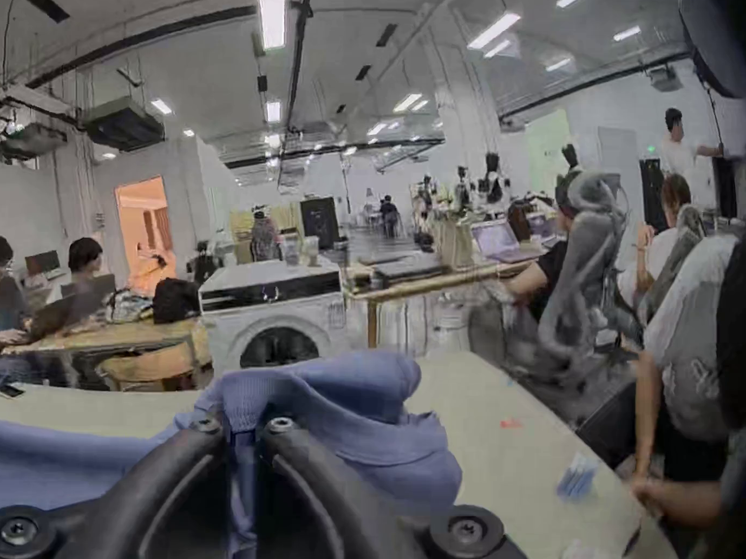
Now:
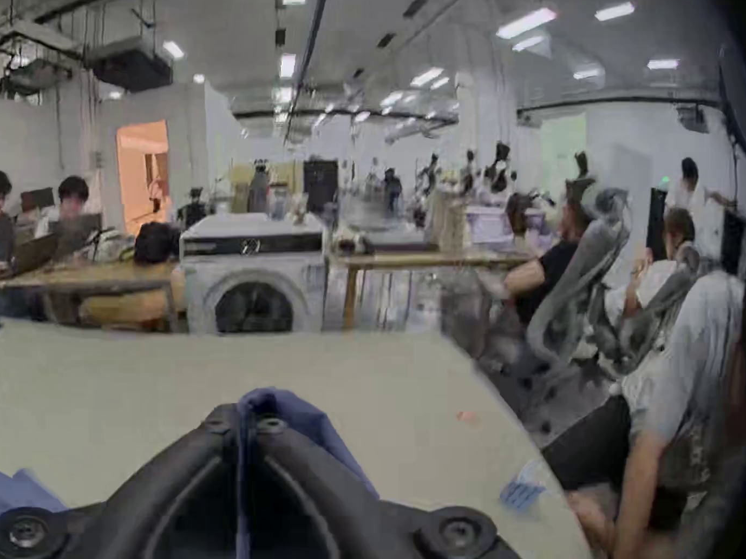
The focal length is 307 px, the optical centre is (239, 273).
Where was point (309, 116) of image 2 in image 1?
[299, 157]
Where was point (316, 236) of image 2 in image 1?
[333, 276]
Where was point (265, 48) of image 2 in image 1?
[249, 96]
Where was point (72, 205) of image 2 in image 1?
[83, 268]
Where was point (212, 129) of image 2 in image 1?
[208, 181]
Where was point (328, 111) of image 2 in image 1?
[317, 150]
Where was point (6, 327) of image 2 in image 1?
[26, 393]
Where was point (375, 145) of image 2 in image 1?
[367, 177]
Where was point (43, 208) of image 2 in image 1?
[49, 272]
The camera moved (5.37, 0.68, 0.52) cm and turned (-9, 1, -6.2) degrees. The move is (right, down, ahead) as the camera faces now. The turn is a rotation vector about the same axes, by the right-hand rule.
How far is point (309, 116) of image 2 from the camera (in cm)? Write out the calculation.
Same point in image 1: (299, 157)
Lens distortion: too large to triangulate
Depth by eye: about 711.8 cm
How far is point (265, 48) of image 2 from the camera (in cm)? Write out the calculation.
Same point in image 1: (249, 96)
Lens distortion: too large to triangulate
Depth by eye: about 650.4 cm
